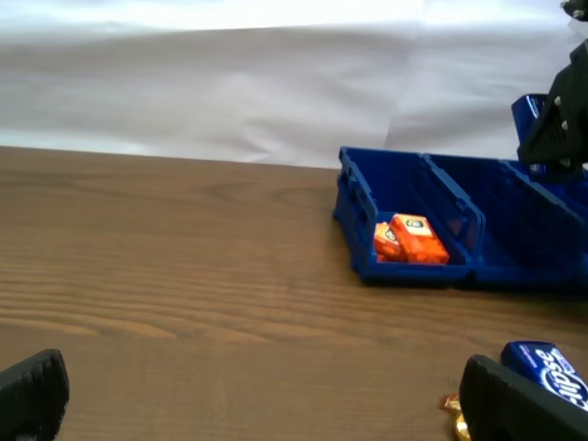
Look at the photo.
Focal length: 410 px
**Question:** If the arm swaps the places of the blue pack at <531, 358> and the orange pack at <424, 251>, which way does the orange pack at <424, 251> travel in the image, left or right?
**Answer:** right

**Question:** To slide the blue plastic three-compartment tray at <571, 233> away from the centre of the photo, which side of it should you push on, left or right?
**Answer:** left

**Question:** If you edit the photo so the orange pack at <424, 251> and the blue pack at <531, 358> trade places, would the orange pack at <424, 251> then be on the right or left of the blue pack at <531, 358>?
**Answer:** right

